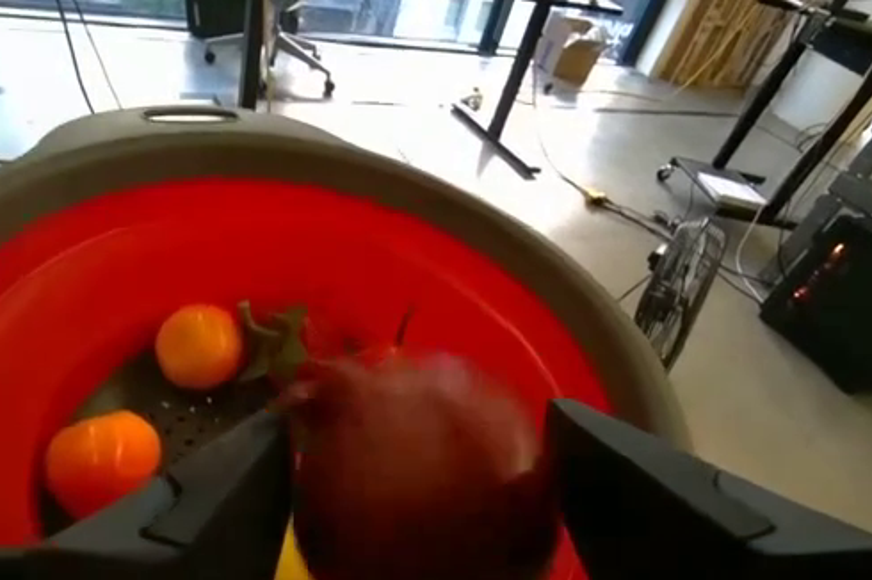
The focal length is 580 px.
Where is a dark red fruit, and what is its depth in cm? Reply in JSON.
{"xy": [420, 463], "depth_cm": 8.8}
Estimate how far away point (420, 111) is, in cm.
312.7
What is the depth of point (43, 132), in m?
2.157
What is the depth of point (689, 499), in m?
0.067
